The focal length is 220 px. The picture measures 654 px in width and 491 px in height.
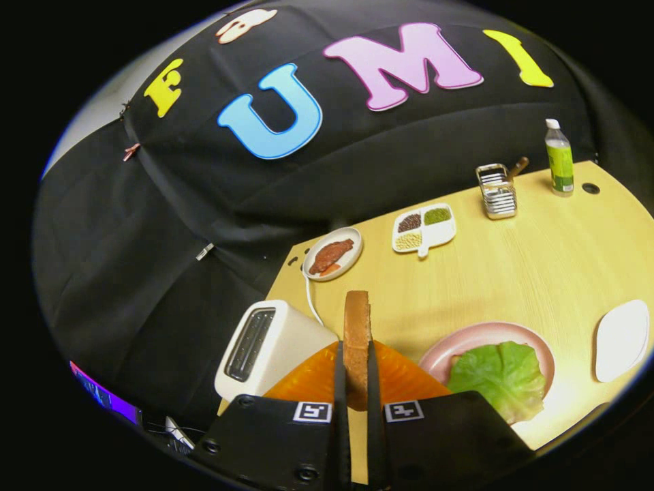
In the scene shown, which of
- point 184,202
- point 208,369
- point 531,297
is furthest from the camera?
point 184,202

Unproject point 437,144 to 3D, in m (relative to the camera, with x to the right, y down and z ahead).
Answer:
(0.293, -0.326, 0.505)

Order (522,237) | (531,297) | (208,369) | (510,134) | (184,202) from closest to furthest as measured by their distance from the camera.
(531,297)
(522,237)
(510,134)
(208,369)
(184,202)

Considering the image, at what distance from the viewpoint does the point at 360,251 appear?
1.910 ft

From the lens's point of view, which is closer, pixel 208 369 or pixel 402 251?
pixel 402 251

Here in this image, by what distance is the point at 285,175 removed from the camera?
712 millimetres

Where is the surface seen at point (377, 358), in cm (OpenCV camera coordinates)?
(2.7, 7.4, 11.1)

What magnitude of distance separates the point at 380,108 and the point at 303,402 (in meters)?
0.652

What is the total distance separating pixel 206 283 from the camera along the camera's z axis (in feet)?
3.029

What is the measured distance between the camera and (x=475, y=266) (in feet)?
1.150

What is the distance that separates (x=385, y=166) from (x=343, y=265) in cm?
35.1

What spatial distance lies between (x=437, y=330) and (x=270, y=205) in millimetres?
729

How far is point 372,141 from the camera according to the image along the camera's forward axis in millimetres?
555

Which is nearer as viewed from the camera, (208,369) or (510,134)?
(510,134)

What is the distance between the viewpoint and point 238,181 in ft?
2.530

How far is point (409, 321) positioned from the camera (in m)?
0.363

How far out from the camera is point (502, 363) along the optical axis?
174 millimetres

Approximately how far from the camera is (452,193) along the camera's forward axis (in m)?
0.590

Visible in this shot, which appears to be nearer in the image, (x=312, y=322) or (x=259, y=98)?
(x=312, y=322)

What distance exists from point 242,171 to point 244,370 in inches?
28.31

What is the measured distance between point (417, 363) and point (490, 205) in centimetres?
39.3

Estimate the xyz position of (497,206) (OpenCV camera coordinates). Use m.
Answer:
(0.357, -0.101, 0.368)

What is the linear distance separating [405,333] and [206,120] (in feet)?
3.111
